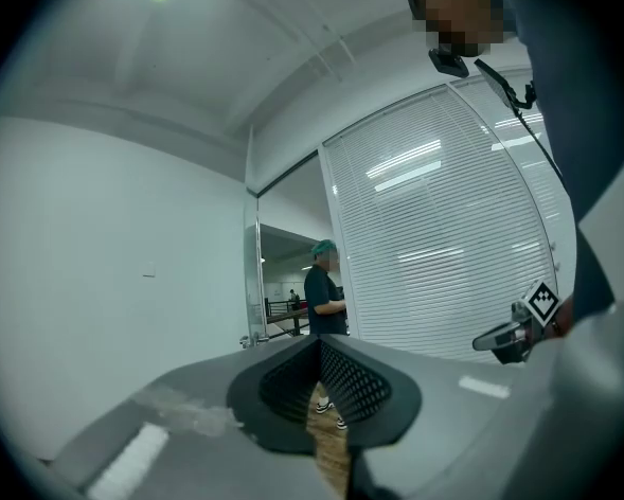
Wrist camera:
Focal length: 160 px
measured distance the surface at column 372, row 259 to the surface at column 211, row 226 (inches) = 53.0
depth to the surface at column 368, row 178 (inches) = 36.7
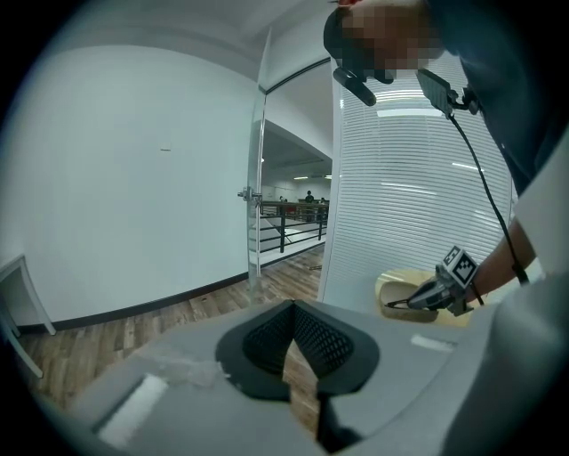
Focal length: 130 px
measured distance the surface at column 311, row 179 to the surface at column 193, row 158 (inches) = 129.8
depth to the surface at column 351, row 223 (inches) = 32.2
